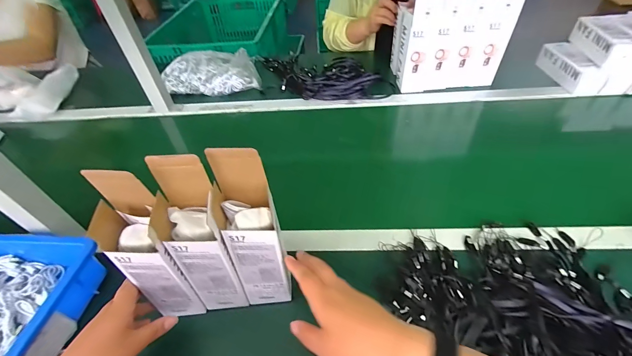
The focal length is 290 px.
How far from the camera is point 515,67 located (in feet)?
5.60

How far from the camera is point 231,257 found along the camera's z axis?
35.6cm

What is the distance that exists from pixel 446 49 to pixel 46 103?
3.713ft

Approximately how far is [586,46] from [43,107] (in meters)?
1.51

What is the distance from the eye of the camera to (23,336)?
356 mm

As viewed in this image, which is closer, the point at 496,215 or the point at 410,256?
the point at 410,256

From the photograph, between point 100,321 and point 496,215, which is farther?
point 496,215

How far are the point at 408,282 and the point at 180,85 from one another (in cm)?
83.8

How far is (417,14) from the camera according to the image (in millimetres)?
684

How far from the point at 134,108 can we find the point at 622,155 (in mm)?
1747

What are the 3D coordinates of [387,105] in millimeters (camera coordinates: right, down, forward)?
(201, -202, 823)

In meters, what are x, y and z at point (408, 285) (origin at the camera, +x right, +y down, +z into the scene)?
(0.137, 0.157, 0.432)

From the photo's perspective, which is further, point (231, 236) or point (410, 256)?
point (410, 256)

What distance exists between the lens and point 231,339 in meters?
0.47

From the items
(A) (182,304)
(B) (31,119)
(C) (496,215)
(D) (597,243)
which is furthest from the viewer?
(B) (31,119)

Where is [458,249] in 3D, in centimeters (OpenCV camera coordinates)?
(23.1, 11.6, 47.7)

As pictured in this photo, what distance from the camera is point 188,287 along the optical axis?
38.7 centimetres

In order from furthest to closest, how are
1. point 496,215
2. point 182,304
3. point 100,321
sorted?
point 496,215 > point 182,304 > point 100,321

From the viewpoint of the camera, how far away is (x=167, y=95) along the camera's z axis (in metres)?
0.82

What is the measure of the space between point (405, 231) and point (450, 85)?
52.5 cm

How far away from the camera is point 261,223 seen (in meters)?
0.34

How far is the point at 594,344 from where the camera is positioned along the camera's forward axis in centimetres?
36.5

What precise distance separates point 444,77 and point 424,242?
52.9cm
